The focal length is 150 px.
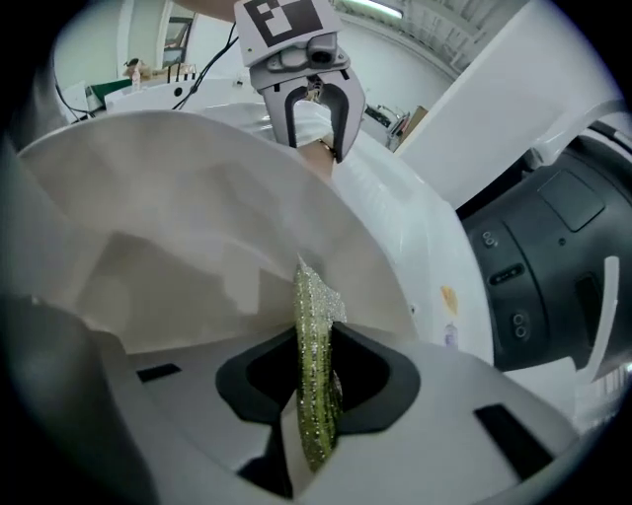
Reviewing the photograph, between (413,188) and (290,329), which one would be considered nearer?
(290,329)

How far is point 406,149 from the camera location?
31.8cm

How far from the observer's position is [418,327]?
13.4 centimetres

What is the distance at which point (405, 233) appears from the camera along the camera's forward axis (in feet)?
0.84

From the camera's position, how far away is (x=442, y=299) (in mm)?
153

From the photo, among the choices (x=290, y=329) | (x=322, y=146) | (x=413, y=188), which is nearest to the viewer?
(x=290, y=329)

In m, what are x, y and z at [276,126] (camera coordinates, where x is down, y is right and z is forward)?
(-0.137, -0.047, 0.134)

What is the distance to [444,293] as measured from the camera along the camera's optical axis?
0.522 feet

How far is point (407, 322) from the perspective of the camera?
0.13 m

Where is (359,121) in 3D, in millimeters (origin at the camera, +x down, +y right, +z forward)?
(-147, 46, 136)

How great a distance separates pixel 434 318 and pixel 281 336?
0.535 ft

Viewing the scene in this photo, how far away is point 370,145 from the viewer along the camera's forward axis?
0.981ft

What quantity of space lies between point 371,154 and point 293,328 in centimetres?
36.5

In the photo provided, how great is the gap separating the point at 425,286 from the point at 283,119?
26.0cm

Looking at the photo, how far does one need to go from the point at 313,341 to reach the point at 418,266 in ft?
0.62

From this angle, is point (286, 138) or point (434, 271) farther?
point (434, 271)

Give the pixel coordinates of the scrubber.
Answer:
(314, 356)

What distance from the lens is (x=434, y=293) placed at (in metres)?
0.16
